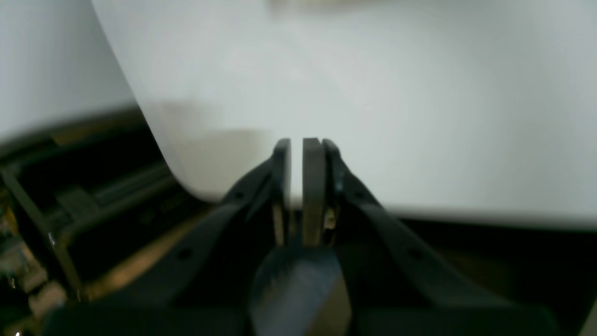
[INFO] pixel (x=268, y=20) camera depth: 15.9 cm.
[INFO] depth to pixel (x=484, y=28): 10.5 cm.
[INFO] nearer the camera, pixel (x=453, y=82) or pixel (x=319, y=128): Pixel (x=453, y=82).
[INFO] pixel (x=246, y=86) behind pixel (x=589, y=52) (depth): 10.1 cm.
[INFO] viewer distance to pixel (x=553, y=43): 9.6 cm.
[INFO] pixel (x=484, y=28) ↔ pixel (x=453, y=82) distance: 2.4 cm.
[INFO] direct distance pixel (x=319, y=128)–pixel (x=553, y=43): 11.8 cm.
